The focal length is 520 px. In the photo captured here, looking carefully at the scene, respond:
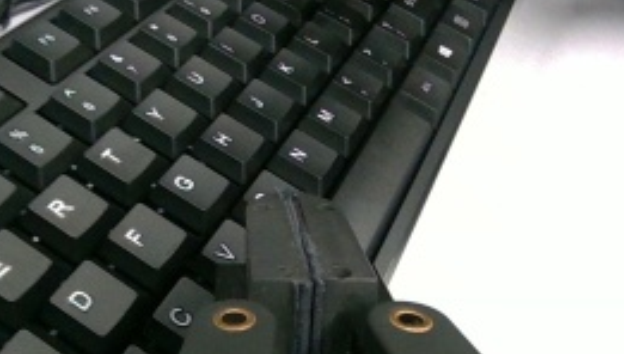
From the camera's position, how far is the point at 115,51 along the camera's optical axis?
14.7cm

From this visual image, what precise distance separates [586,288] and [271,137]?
0.352ft

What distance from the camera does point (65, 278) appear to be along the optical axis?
4.25 inches

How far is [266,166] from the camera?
14.7 cm

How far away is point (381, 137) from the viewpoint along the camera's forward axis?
16.2 centimetres

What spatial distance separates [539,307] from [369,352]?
0.11m

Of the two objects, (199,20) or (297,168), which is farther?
(199,20)

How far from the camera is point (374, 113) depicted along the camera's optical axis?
17.1 centimetres

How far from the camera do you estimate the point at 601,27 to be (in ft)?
0.89

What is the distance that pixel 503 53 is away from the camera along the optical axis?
23.5cm

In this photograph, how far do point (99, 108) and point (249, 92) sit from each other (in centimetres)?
4.4

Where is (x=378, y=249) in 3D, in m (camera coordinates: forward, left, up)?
(0.140, -0.017, -0.019)

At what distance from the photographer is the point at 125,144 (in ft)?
0.42

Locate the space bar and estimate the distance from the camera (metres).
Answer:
[376, 173], 0.152 metres

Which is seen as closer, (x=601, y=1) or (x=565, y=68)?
(x=565, y=68)

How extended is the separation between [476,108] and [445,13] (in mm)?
41

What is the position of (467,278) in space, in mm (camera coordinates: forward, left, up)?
(158, -45, -30)

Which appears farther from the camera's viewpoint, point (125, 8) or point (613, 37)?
point (613, 37)
